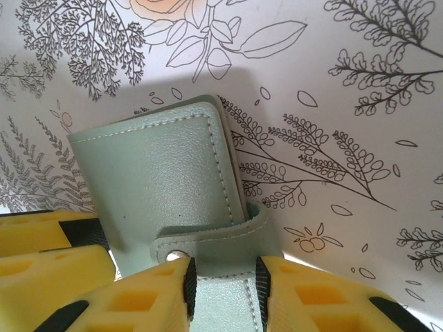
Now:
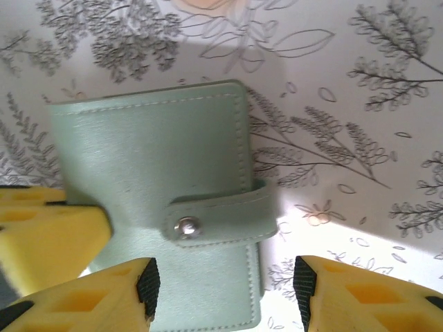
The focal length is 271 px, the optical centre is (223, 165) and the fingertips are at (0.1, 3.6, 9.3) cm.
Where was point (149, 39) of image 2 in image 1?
[116, 52]
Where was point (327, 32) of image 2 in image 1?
[298, 23]
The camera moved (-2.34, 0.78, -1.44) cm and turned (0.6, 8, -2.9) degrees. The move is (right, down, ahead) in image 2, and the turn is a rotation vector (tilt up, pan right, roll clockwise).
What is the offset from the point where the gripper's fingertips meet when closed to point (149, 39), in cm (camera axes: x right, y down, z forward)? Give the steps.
Match in image 1: (116, 52)
Lens distortion: small
Without the rotation = (116, 52) rotated by (-0.6, -8, 2.9) degrees = (76, 41)
Disparity in x = 76 - 149 = -73 px
Pixels from centre = 76 - 223 = -147 px
Depth = (focal length * move right - pixels from centre * move ahead) / disparity = (271 * (-2.34) - (-147) * (-1.44)) / (-73) = (-634.14 - 211.68) / (-73) = -845.82 / (-73) = 11.6 cm
Right of the camera = (x - centre x) * depth / focal length = (149 - 223) * 11.6 / 271 = -3.2 cm
Down from the camera = (y - centre y) * depth / focal length = (39 - 165) * 11.6 / 271 = -5.4 cm
From the fingertips = (right, down, depth) - fingertips = (-3.2, -5.4, 11.6) - (0.1, 3.6, 9.3) = (-3.3, -9.0, 2.3) cm
If I closed now, would that point be between the fingertips? no
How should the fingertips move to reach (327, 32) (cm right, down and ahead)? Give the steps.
Match in image 1: (298, 23)
Lens distortion: small
Without the rotation = (298, 23) rotated by (-0.6, -8, 2.9) degrees = (265, 34)
Disparity in x = 265 - 327 = -62 px
Pixels from centre = 265 - 223 = 42 px
Depth = (focal length * move right - pixels from centre * move ahead) / disparity = (271 * (-2.34) - 42 * (-1.44)) / (-62) = (-634.14 - (-60.48)) / (-62) = -573.66 / (-62) = 9.3 cm
Right of the camera = (x - centre x) * depth / focal length = (327 - 223) * 9.3 / 271 = 3.6 cm
Down from the camera = (y - centre y) * depth / focal length = (32 - 165) * 9.3 / 271 = -4.6 cm
From the fingertips = (right, down, depth) - fingertips = (3.6, -4.6, 9.3) - (0.1, 3.6, 9.3) = (3.5, -8.2, 0.0) cm
If I closed now, would that point be between the fingertips? no
